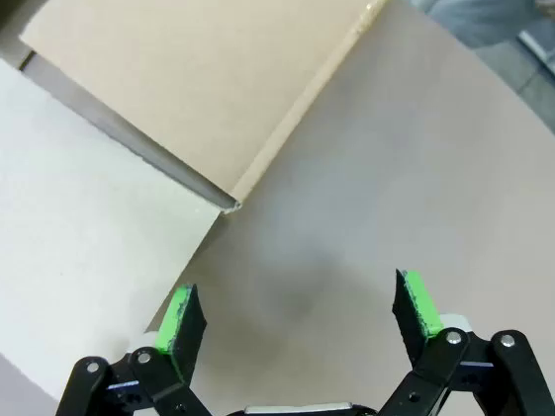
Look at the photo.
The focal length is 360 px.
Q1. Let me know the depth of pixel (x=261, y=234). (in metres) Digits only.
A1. 0.222

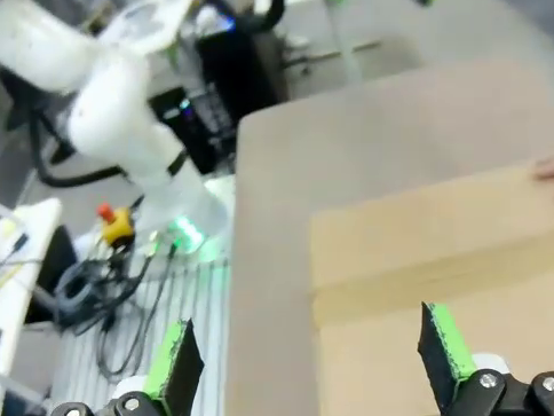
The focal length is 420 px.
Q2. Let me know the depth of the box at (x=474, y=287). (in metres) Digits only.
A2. 0.356

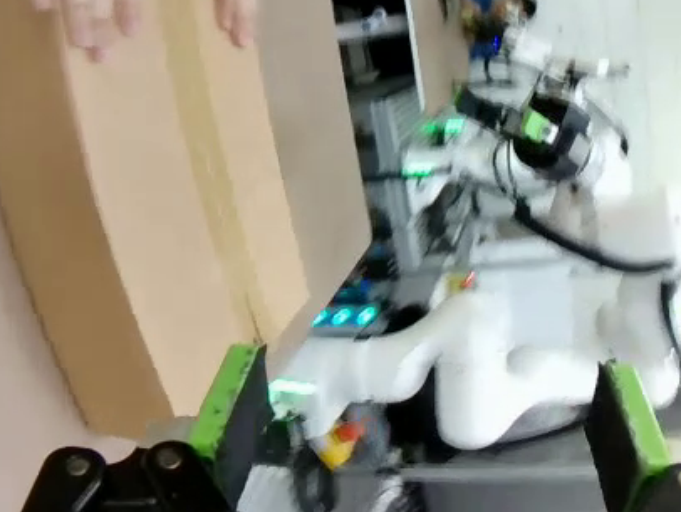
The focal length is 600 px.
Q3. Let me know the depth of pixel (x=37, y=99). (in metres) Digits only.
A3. 0.338

